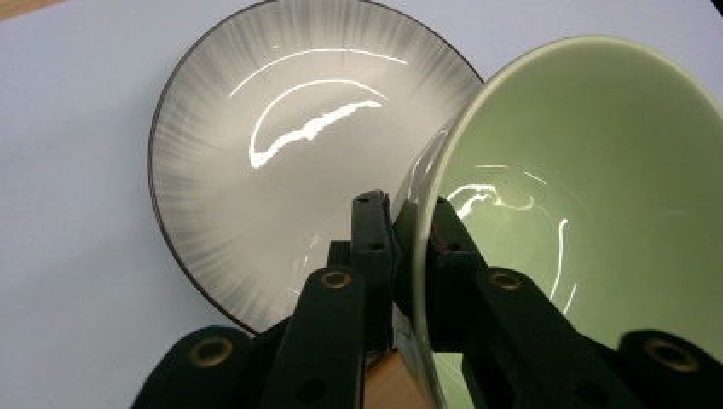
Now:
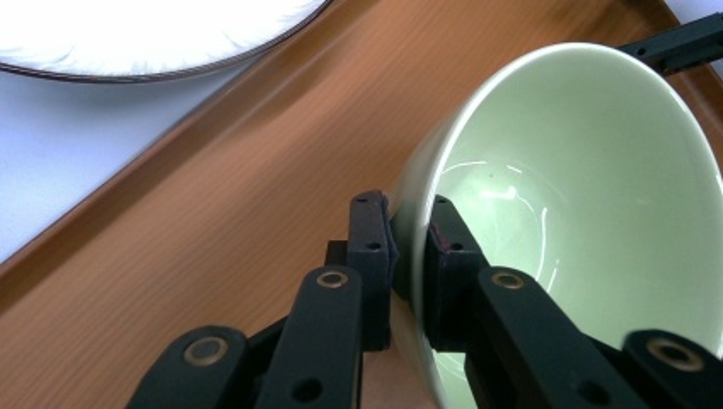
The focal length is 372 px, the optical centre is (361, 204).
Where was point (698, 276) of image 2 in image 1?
out of view
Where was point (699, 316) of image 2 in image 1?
out of view
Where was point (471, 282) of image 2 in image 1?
on the gripper
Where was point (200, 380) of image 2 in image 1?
on the gripper
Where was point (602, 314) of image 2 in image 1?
out of view
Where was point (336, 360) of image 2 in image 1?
on the gripper
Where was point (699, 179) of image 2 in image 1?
out of view
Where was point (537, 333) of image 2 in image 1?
on the gripper
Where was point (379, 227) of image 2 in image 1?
on the gripper
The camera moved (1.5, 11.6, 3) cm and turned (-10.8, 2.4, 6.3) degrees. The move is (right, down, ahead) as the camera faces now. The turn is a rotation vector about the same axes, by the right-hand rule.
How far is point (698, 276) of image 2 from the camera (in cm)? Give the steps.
Same point in image 1: out of view, so can't triangulate
Depth ~ 15.8 cm
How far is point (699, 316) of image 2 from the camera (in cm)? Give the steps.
Same point in image 1: out of view, so can't triangulate
Depth ~ 15.2 cm
